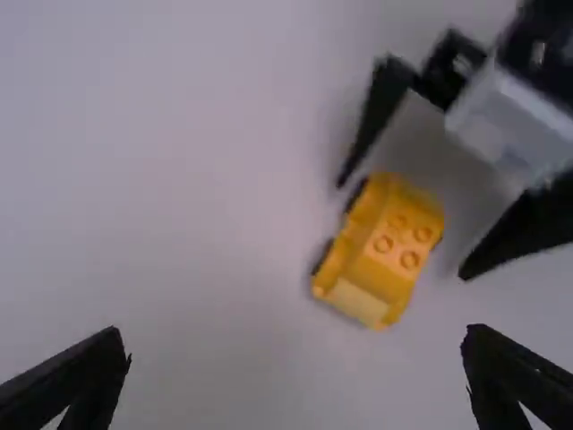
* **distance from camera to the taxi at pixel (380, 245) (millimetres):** 215
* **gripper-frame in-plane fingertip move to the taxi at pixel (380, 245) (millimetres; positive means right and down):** +53, +37
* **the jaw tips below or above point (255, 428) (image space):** above
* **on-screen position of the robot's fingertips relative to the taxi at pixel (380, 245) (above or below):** below
